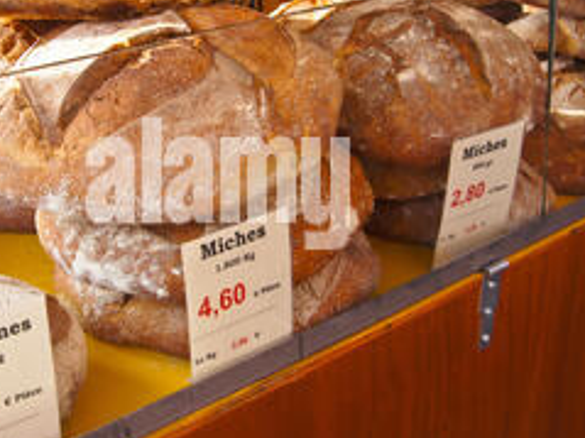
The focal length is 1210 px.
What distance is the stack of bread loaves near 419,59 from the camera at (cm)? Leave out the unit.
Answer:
131.4
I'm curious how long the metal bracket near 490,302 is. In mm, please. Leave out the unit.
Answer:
103
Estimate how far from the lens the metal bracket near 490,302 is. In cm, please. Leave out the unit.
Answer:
138.8
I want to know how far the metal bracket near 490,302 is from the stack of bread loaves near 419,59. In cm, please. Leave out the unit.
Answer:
29.5
